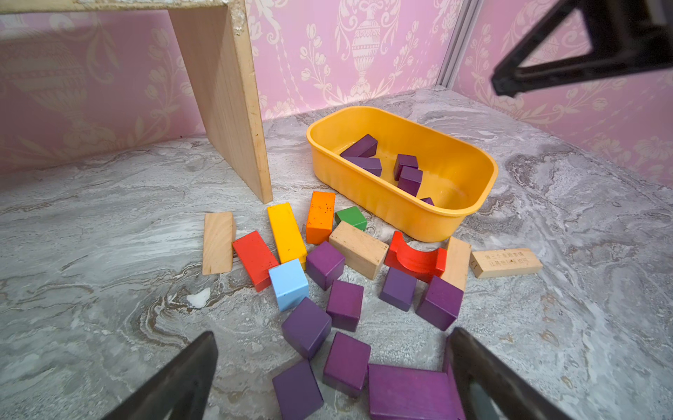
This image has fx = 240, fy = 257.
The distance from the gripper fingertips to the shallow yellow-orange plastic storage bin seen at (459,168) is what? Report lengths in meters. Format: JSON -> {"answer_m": 0.337}
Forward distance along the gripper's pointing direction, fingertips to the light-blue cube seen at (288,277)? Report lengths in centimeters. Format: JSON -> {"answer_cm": 10.6}
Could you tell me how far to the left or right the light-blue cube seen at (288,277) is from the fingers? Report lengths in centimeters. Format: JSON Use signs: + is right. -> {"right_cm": -4.2}
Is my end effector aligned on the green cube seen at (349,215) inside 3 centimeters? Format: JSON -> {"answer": false}
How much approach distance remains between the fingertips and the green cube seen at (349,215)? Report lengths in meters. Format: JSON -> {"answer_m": 0.200}
